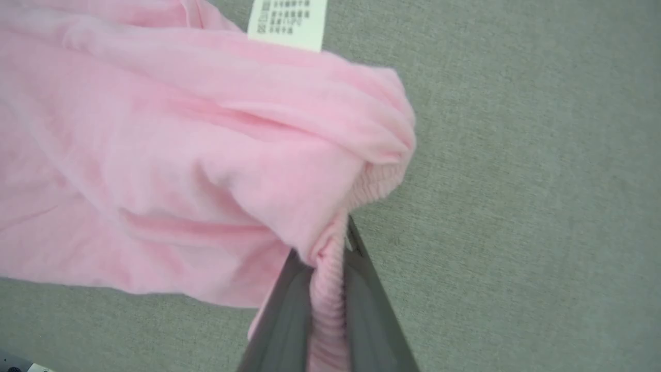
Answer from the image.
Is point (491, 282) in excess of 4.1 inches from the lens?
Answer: Yes
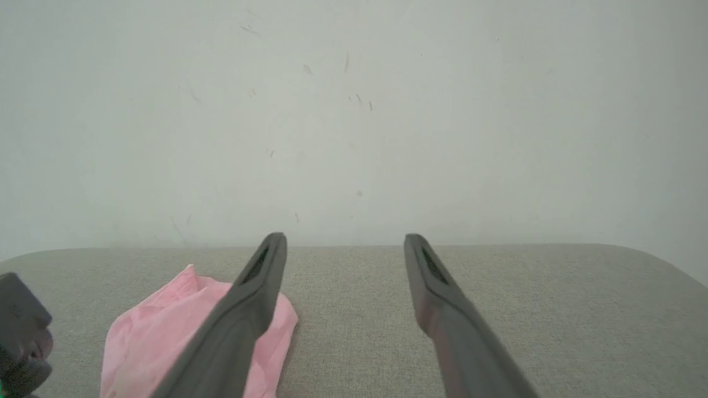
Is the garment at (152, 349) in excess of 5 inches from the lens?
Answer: Yes
